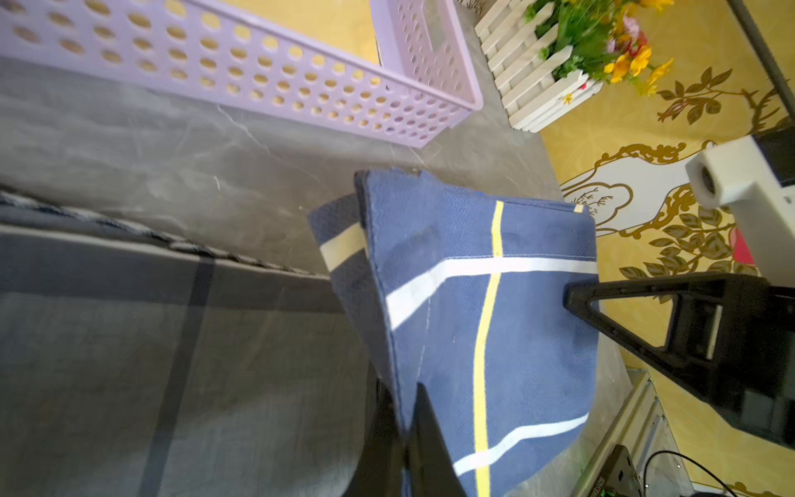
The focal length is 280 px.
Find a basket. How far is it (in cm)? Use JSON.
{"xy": [197, 49], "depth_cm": 16.0}
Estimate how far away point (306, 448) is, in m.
0.170
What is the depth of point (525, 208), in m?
0.185
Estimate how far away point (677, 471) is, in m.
0.476
